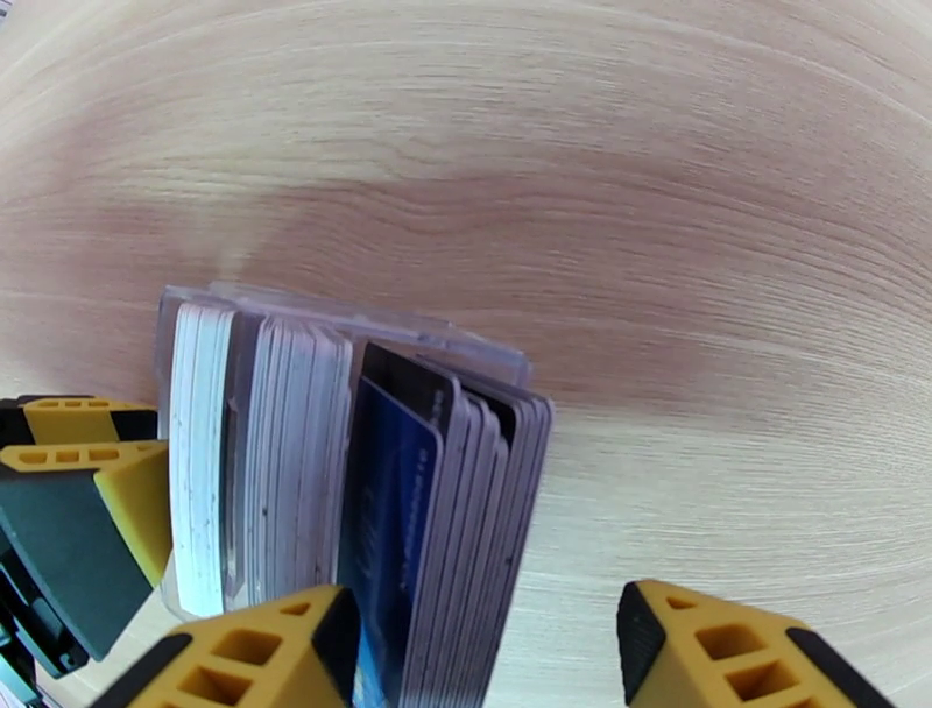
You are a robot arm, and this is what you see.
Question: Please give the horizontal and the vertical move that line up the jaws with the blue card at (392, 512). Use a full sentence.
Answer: The planar move that aligns the end effector with the blue card at (392, 512) is 0.7 in left and 0.9 in up.

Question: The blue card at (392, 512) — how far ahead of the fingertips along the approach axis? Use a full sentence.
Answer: Depth-wise, along the approach, the blue card at (392, 512) lies in front of the fingers by 0.2 in.

